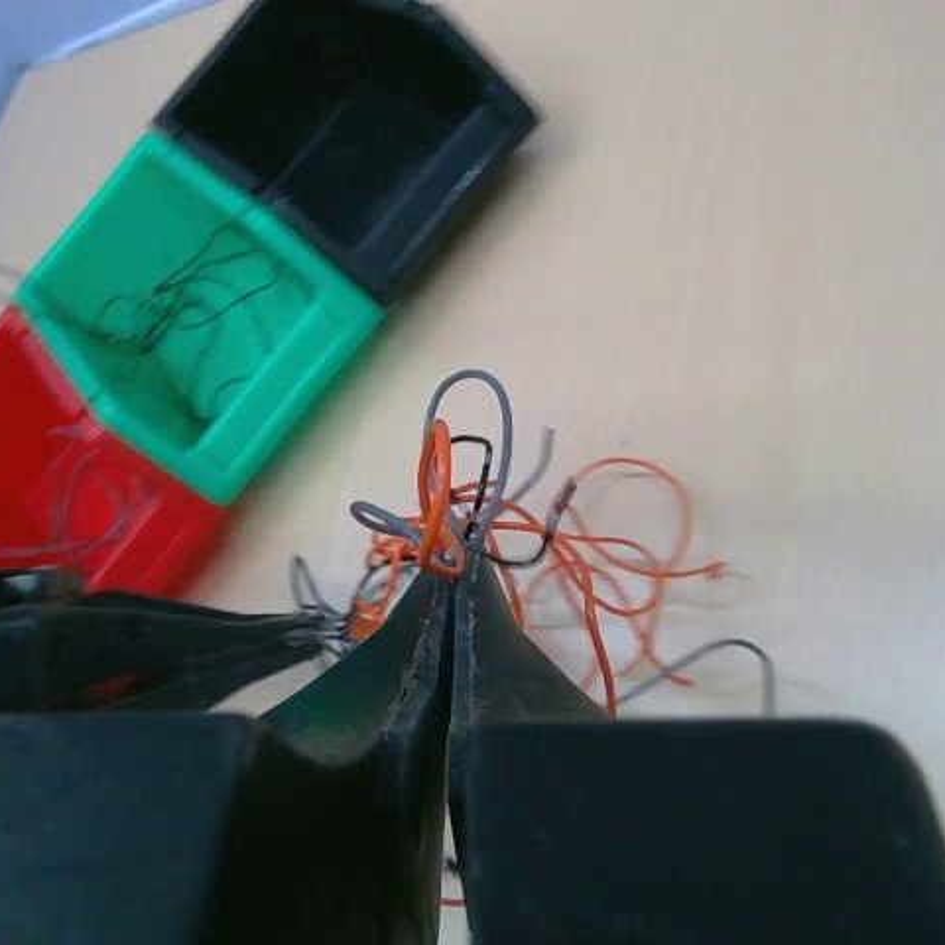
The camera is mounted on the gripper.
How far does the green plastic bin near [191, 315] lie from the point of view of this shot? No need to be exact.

About 0.47 metres

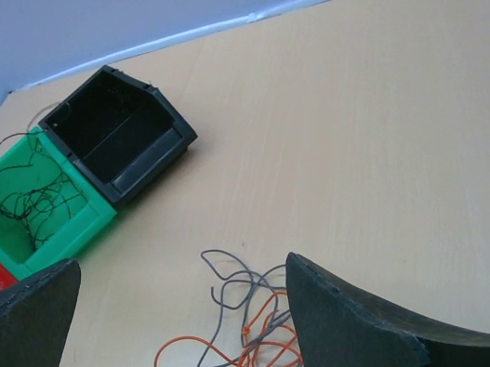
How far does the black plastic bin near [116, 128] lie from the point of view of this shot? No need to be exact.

About 0.53 metres

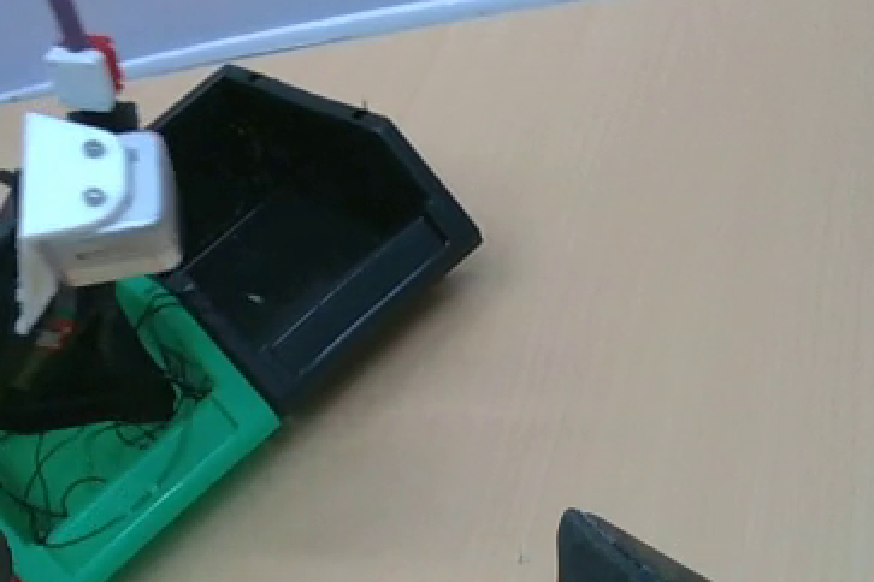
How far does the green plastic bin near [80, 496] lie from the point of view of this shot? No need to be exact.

About 0.41 metres

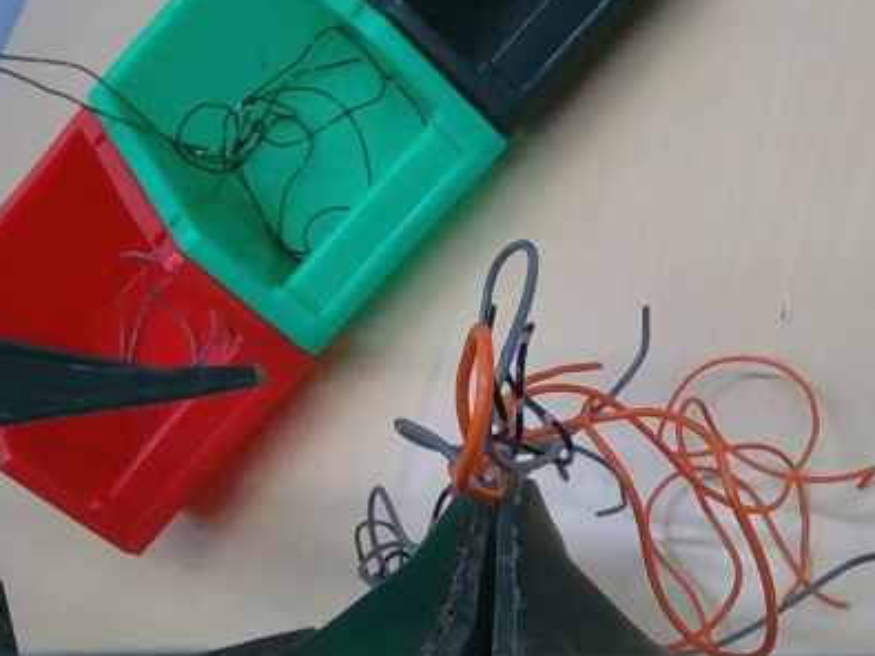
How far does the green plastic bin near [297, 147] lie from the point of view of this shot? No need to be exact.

About 0.45 metres

